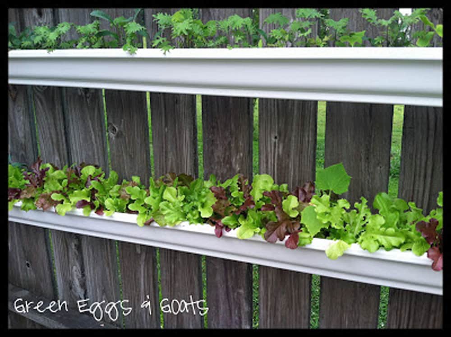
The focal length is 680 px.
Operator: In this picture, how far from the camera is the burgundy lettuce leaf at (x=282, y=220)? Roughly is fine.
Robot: 1.6 m
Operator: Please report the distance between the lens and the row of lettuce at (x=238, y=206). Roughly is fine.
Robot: 1.7 m
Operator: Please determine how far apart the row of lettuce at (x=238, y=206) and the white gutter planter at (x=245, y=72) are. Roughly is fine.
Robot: 0.3 m
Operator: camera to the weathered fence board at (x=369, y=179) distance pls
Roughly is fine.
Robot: 1.6 m
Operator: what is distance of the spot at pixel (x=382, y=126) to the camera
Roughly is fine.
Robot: 1.6 m
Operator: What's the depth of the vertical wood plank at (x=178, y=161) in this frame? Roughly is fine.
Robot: 1.8 m
